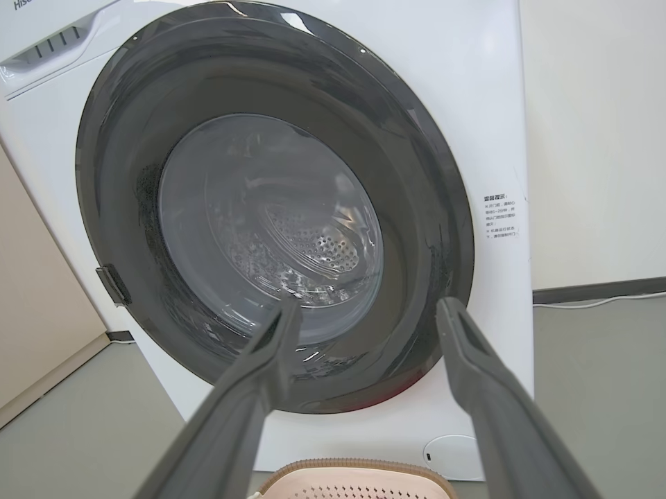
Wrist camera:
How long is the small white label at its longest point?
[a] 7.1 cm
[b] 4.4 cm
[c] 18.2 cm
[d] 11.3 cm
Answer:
[b]
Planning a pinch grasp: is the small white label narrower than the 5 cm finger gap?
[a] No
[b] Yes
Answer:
[b]
